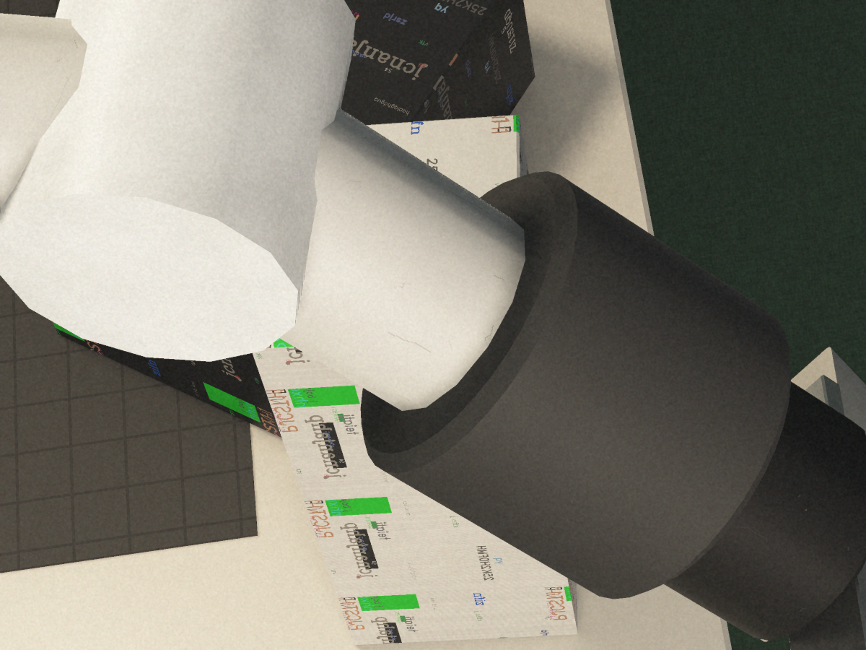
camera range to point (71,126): 52.2 cm.
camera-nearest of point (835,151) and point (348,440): Point (348,440).
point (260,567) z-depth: 93.0 cm.
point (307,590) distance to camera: 92.3 cm.
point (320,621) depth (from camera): 91.6 cm.
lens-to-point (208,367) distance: 93.6 cm.
